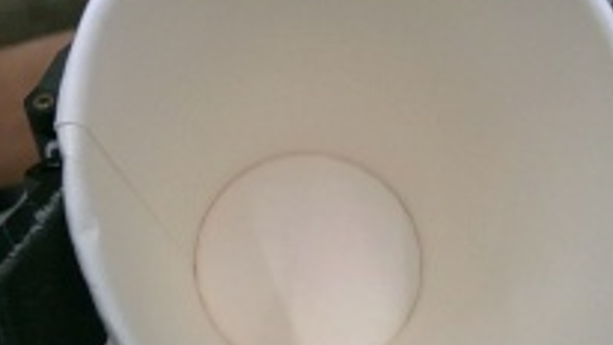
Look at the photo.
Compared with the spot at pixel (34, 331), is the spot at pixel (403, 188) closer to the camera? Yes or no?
no

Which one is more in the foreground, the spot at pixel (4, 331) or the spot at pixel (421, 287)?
the spot at pixel (4, 331)

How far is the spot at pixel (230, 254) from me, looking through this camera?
about 142 mm

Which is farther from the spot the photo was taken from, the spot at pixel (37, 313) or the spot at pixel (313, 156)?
the spot at pixel (313, 156)

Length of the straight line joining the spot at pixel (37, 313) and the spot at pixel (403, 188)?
about 89 mm

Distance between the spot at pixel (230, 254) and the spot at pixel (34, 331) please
about 68 mm

